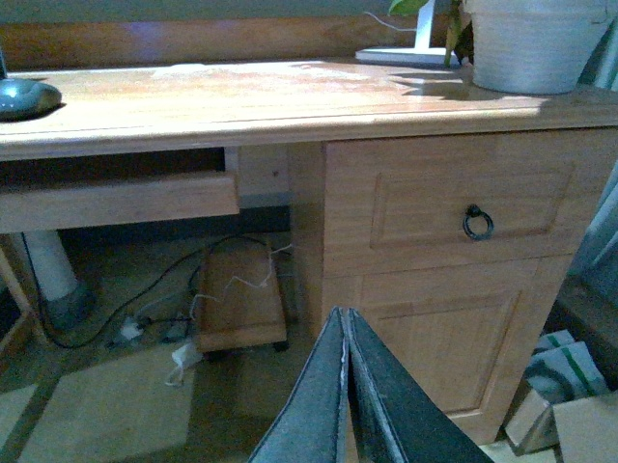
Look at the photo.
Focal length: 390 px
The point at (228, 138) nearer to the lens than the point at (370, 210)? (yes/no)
yes

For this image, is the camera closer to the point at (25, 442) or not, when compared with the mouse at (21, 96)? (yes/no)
no

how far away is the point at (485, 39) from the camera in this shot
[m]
0.532 m

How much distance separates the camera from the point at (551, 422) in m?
0.800 m

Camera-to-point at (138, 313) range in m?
1.266 m

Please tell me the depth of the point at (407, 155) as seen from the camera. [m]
0.457 m

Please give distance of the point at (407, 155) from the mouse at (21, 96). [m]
0.441 m

